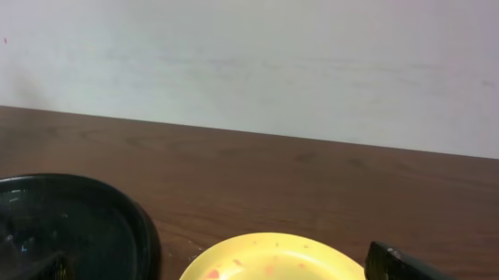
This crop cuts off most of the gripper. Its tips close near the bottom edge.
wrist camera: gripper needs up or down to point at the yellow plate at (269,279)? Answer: Down.
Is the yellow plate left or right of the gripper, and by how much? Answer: 5.7 centimeters right.
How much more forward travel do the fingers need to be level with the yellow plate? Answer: 14.7 centimeters.
